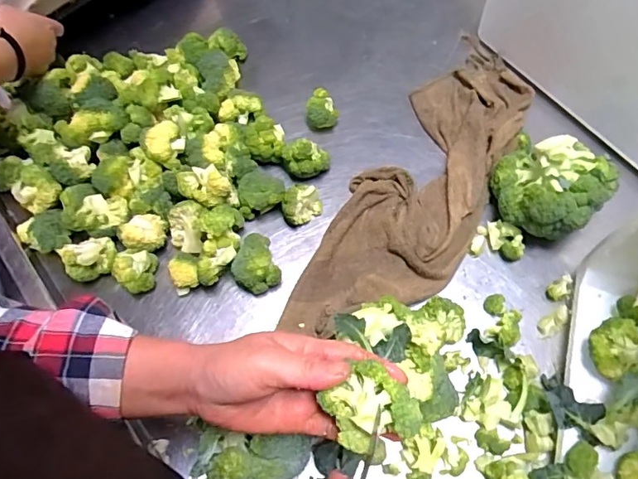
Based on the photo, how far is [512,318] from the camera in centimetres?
51.9

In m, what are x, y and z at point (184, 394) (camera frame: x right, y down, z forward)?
(-0.092, 0.106, 0.339)

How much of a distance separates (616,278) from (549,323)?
0.269 feet

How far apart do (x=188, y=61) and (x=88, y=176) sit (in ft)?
0.70

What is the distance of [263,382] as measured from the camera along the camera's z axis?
1.034 feet

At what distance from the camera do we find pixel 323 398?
31.8cm

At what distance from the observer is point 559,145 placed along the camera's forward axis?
1.659 ft

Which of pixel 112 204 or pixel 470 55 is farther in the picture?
pixel 470 55

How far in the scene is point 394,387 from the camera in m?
0.31

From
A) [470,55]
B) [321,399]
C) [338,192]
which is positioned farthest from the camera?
[470,55]

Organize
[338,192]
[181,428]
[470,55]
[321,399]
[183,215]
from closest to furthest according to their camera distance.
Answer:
[321,399]
[181,428]
[183,215]
[338,192]
[470,55]

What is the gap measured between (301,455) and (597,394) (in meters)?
0.29

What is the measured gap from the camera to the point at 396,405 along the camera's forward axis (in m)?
0.31

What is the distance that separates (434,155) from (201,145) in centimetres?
29.4

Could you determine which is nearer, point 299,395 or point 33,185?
point 299,395

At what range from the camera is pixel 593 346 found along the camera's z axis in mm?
446

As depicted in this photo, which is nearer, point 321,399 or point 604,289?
point 321,399

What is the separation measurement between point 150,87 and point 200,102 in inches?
2.53

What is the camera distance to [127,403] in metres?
0.35

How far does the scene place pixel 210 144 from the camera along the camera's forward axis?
0.59 m

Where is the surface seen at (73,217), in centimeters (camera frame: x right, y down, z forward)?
(-27.3, -2.4, 55.6)

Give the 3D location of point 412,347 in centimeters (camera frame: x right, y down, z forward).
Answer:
(8.7, 10.0, 44.6)

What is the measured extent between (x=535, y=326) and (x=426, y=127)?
0.955 feet
